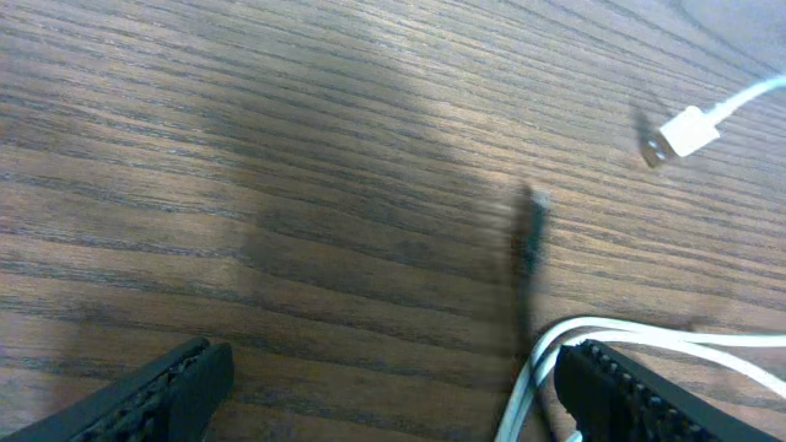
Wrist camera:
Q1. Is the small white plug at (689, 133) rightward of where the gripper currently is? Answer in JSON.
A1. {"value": true}

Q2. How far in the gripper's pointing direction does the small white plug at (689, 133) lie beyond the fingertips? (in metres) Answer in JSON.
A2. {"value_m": 0.112}

